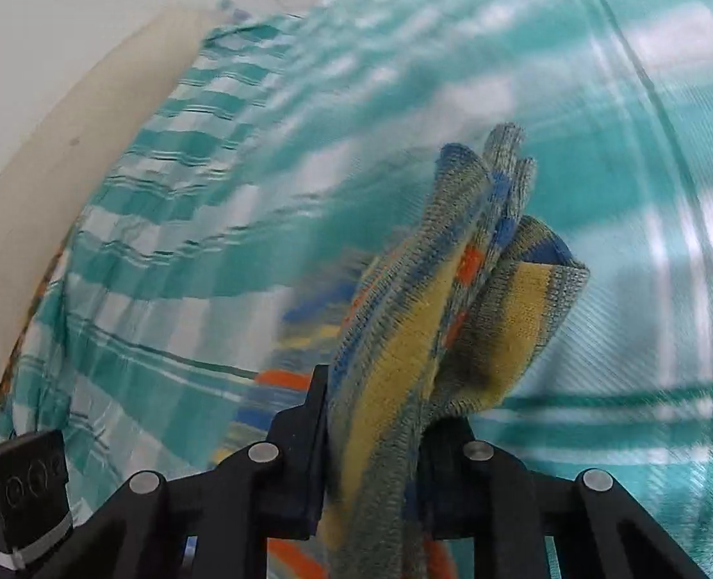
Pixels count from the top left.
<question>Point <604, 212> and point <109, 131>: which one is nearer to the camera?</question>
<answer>Pretty sure it's point <604, 212>.</answer>
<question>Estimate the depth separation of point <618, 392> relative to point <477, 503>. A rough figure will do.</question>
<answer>Close to 42 mm.</answer>
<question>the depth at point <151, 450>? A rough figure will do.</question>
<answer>I'd say 350 mm.</answer>
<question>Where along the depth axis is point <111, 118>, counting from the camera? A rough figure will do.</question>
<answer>About 937 mm.</answer>
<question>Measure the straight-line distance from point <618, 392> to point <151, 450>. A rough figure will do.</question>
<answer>Around 410 mm.</answer>
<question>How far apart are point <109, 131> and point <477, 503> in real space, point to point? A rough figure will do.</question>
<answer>~1251 mm</answer>
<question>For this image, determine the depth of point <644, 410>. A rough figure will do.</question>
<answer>Looks like 100 mm.</answer>
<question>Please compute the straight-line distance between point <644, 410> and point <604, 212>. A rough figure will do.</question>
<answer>roughly 85 mm</answer>
